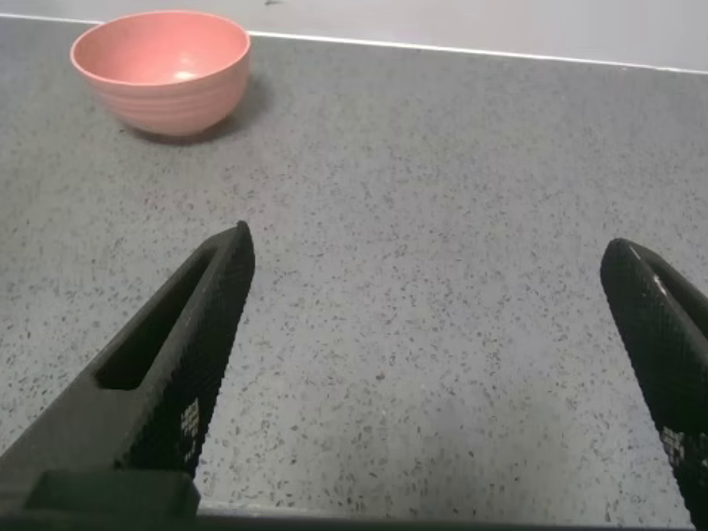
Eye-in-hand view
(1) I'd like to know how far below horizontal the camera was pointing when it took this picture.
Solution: 47 deg
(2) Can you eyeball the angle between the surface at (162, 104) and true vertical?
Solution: 14 deg
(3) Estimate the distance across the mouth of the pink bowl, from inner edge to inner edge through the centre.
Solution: 5.2 inches
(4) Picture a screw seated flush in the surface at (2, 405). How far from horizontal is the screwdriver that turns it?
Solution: 90 deg
